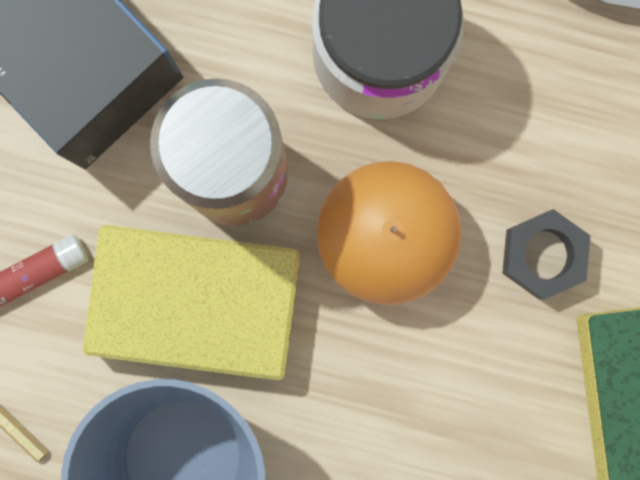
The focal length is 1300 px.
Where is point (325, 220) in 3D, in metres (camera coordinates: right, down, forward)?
(0.003, -0.009, 0.609)

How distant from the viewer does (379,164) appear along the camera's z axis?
2.009ft

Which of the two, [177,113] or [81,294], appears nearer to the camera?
[177,113]

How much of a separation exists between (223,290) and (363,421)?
3.90 inches

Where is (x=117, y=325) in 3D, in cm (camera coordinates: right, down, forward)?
(-9.7, 4.1, 62.1)

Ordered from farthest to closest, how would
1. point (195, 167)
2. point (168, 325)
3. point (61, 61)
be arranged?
point (168, 325), point (61, 61), point (195, 167)

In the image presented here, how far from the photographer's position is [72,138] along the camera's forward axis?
58.3 cm

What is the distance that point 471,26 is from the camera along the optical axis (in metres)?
0.659

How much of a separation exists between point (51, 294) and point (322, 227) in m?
0.146

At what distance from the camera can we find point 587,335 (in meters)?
0.628

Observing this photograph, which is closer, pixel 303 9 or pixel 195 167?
pixel 195 167

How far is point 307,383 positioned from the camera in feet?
2.137

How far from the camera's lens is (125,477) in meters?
0.638

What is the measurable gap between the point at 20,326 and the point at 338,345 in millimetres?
159

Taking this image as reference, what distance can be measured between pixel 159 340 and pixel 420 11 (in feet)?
0.650

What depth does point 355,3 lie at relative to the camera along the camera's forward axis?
56.3cm

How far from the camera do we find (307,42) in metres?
0.659

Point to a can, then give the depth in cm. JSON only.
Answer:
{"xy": [220, 151], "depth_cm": 52.2}
